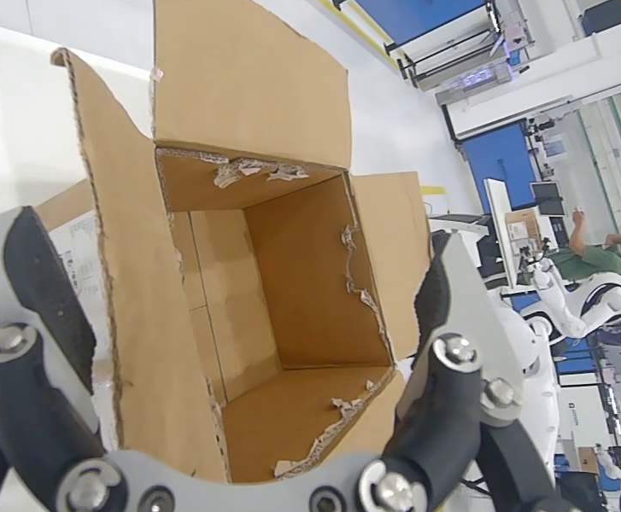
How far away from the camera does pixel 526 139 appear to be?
519.7 cm

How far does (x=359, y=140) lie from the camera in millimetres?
2948

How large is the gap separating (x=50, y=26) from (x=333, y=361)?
1150mm

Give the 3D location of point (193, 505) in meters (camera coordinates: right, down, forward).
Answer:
(-0.017, 0.036, 0.059)

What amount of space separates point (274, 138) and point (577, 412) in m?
5.250

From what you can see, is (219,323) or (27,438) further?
(219,323)

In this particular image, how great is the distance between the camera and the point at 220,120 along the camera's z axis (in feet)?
0.903

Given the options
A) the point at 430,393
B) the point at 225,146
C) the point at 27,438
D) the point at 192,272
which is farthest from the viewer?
the point at 192,272

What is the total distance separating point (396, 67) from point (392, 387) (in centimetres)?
431.2

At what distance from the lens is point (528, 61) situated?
5.110m

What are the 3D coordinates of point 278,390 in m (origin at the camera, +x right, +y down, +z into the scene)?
(-0.036, 0.151, 0.474)

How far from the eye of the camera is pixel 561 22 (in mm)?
5040

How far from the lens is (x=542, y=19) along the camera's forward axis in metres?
5.104

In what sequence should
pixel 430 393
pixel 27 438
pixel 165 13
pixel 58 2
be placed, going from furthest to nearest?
1. pixel 58 2
2. pixel 165 13
3. pixel 430 393
4. pixel 27 438

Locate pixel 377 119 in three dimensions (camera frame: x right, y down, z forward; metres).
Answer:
(0.538, -1.111, 3.350)

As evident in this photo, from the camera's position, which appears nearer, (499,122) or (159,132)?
(159,132)

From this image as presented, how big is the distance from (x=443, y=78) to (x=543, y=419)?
15.527ft

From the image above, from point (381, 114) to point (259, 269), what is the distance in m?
3.241

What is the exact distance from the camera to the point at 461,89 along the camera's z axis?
520.2 cm

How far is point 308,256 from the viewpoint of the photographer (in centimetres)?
51.2

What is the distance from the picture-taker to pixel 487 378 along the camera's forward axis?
9.4 cm

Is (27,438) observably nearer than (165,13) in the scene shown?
Yes

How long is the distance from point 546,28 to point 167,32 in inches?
247.64
